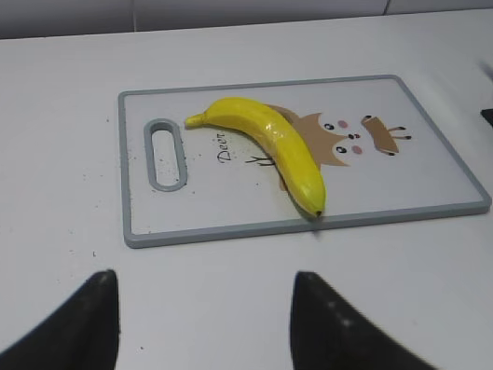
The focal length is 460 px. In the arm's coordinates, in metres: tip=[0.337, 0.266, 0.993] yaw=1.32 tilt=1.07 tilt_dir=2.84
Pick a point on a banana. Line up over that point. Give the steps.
Banana: at (247, 116)
Spot straight below the gripper: below the image
Offset right in the image ≈ 0.070 m
Offset up in the image ≈ 0.327 m
Image right, in the arm's axes = (cos(yaw), sin(yaw)) = (cos(1.32), sin(1.32)) = (0.248, 0.969)
Image up, in the arm's axes = (-sin(yaw), cos(yaw)) = (-0.969, 0.248)
Move = offset right × image right + offset up × image up = 0.070 × (0.248, 0.969) + 0.327 × (-0.969, 0.248) = (-0.300, 0.149) m
New position = tip + move = (0.337, 0.266) + (-0.300, 0.149) = (0.037, 0.415) m
Length of the move = √((-0.300)² + 0.149²) = 0.335 m
Lined up to begin with (within 0.02 m)? 0.335 ≥ 0.02, so no
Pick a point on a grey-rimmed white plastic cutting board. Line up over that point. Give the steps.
Grey-rimmed white plastic cutting board: at (379, 183)
Spot straight below the gripper: below the image
Offset right in the image ≈ 0.207 m
Offset up in the image ≈ 0.257 m
Image right, in the arm's axes = (cos(yaw), sin(yaw)) = (cos(1.32), sin(1.32)) = (0.248, 0.969)
Image up, in the arm's axes = (-sin(yaw), cos(yaw)) = (-0.969, 0.248)
Move = offset right × image right + offset up × image up = 0.207 × (0.248, 0.969) + 0.257 × (-0.969, 0.248) = (-0.198, 0.264) m
New position = tip + move = (0.337, 0.266) + (-0.198, 0.264) = (0.139, 0.530) m
Length of the move = √((-0.198)² + 0.264²) = 0.330 m
Lined up to begin with (within 0.02 m)? 0.330 ≥ 0.02, so no
